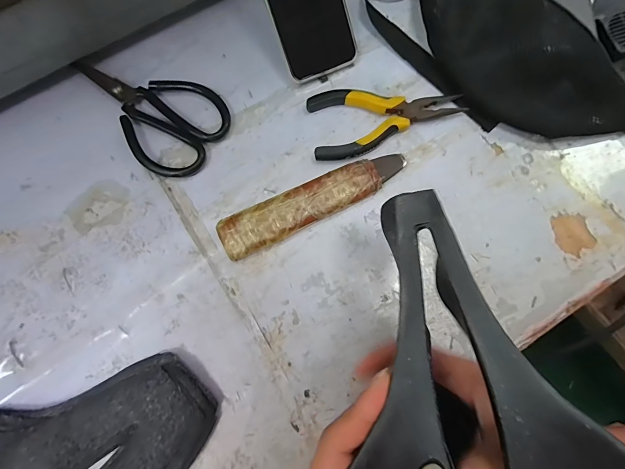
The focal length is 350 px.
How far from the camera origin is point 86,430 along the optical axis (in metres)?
0.282

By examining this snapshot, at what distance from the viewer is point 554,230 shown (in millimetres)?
342

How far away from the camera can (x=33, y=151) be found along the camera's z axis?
1.157 ft

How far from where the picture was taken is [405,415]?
193mm

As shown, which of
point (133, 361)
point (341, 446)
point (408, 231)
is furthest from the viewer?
point (133, 361)

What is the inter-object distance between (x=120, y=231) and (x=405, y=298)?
0.277 metres

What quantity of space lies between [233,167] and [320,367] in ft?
0.692

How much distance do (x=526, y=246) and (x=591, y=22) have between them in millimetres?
217

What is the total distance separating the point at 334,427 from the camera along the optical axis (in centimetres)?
19.7

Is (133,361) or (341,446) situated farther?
(133,361)

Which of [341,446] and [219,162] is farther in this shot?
[219,162]

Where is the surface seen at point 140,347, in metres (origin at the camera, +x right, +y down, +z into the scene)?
(-0.156, 0.102, 0.318)

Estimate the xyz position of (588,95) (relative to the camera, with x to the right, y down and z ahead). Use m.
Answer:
(0.270, -0.135, 0.343)

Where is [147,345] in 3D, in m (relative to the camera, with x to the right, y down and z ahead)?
(-0.150, 0.100, 0.318)

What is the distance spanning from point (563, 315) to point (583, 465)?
18.5cm

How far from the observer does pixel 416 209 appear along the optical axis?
0.752 feet

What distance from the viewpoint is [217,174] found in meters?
0.353

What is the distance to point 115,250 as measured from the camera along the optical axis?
33.5 centimetres

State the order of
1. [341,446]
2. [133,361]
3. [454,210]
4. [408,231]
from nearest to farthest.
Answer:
[341,446]
[408,231]
[133,361]
[454,210]

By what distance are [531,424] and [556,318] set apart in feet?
0.606

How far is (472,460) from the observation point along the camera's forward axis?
7.55 inches

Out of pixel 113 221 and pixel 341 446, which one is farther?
pixel 113 221

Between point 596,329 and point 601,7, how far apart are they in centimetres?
92.1
